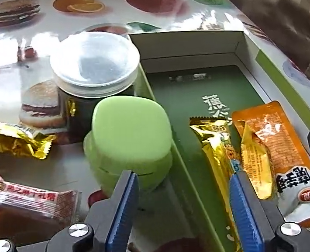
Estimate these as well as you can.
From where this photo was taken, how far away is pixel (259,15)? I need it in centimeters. 59.4 cm
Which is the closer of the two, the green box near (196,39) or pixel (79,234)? Pixel (79,234)
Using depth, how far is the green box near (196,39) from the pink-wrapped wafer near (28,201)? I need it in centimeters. 23.5 cm
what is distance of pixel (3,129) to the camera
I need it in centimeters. 18.7 cm
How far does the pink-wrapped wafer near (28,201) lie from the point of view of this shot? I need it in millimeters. 162 mm
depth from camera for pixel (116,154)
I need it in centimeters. 14.5 cm
